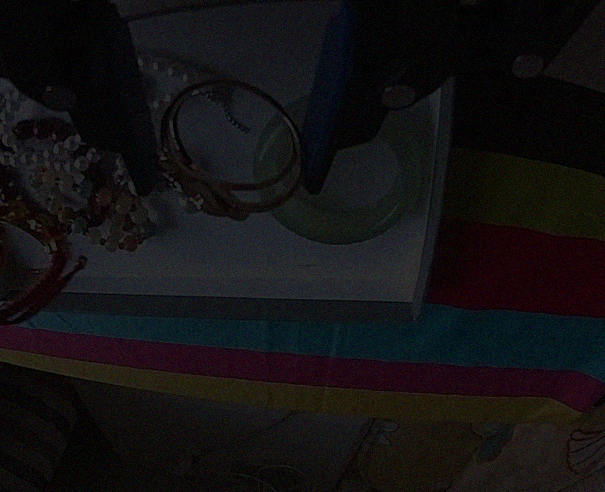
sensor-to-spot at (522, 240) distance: 24.1 centimeters
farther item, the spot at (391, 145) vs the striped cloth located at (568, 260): The striped cloth located at (568, 260)
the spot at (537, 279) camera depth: 25.9 centimeters
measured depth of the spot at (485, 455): 70.3 centimeters
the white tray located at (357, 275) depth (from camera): 25.9 centimeters
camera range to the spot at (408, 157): 19.2 centimeters
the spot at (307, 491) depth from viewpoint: 90.7 centimeters
